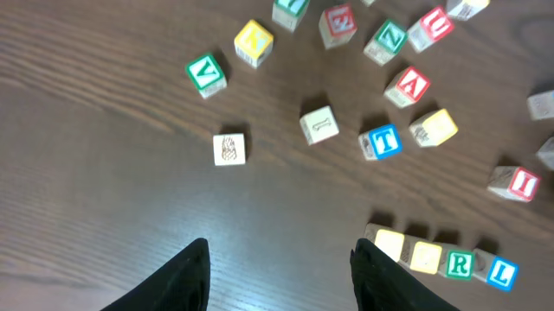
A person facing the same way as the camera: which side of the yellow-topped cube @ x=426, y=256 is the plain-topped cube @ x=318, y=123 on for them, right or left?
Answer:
left
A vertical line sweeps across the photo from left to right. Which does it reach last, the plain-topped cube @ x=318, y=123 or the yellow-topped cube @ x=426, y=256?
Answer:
the yellow-topped cube
